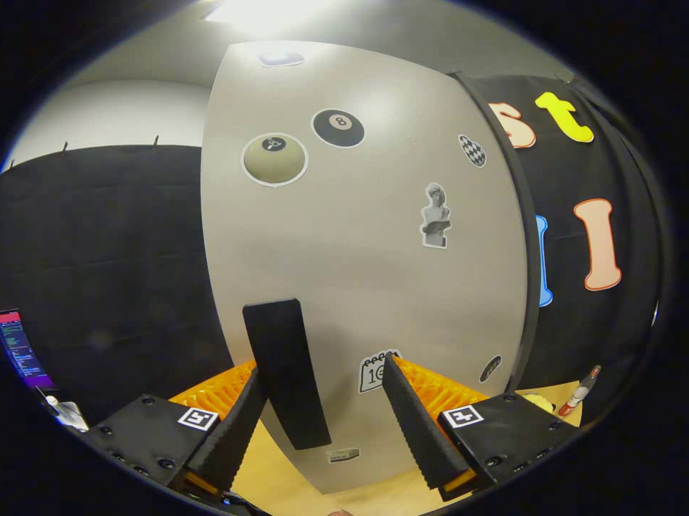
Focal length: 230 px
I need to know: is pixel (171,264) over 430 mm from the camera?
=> Yep
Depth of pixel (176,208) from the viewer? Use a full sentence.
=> The range from the camera to pixel (176,208) is 90.5 cm.
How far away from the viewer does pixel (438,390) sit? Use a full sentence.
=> Along the camera's viewing axis, pixel (438,390) is 9.4 cm out.
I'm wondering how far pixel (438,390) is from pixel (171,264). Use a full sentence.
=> A straight line from pixel (171,264) to pixel (438,390) would be 109.6 cm long.
